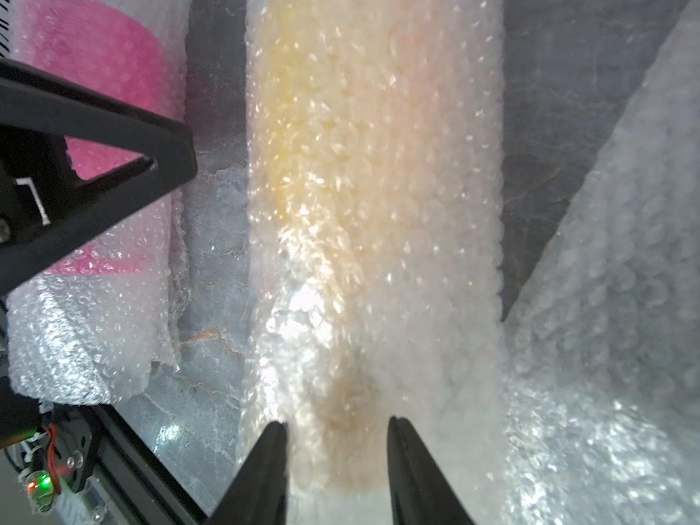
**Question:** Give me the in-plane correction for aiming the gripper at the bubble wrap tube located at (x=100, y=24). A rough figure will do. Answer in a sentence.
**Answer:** Depth aside, aligning with the bubble wrap tube located at (x=100, y=24) needs a move of 6 inches left and 5 inches up.

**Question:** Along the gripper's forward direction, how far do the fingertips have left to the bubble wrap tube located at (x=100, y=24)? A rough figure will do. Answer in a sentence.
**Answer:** Along where the gripper points, the separation between its tips and the bubble wrap tube located at (x=100, y=24) is 7 inches.

